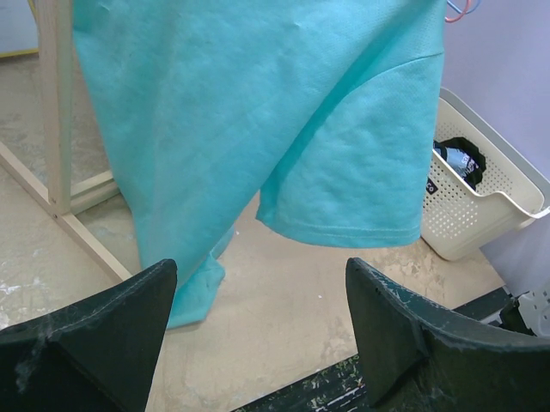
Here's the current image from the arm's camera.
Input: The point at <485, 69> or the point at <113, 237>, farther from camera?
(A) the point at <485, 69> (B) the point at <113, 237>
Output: A
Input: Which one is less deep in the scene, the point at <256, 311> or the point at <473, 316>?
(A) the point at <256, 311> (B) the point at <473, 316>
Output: A
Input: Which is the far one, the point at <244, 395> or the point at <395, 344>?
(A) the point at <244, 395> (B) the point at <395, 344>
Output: A
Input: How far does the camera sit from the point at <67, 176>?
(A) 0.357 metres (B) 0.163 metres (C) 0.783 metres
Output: A
